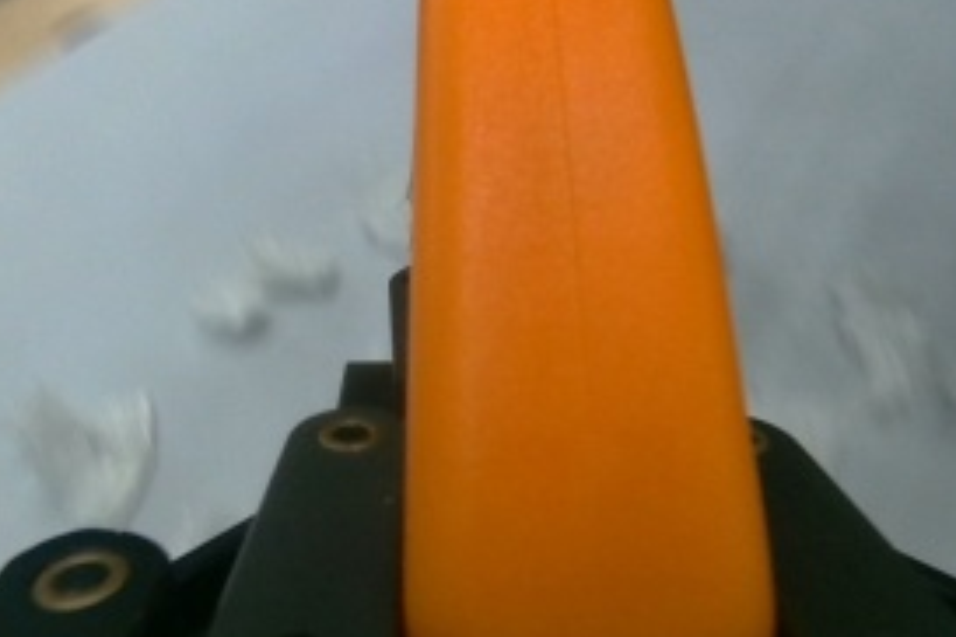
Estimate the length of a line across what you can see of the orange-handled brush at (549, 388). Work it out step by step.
Physical size ≈ 3.0 cm
Opposite edges: (411, 388), (737, 388)
Size in the image = 737 - 411 = 326 px
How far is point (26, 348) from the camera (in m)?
0.255
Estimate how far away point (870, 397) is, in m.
0.246
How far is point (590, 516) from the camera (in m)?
0.063
